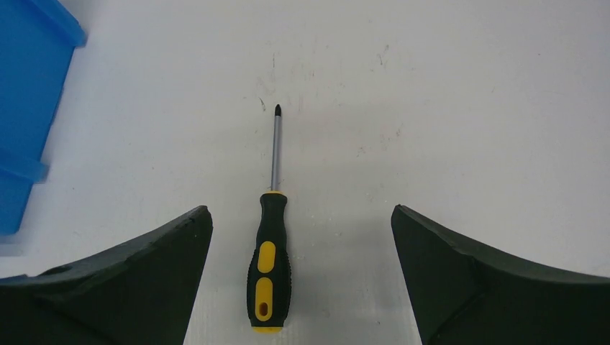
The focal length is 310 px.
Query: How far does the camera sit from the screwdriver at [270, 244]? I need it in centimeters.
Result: 19
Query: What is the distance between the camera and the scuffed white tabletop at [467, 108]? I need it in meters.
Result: 0.23
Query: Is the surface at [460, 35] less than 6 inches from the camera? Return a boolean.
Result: False
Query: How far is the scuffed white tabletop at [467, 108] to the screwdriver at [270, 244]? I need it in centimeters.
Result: 17
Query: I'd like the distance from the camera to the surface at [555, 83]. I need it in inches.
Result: 9
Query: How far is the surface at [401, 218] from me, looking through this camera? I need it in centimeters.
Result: 14
